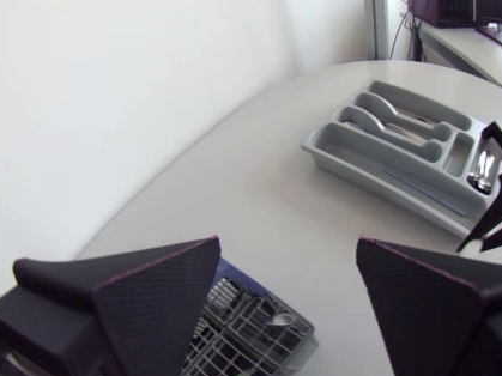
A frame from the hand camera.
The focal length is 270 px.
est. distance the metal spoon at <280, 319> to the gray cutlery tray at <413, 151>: 40 centimetres.
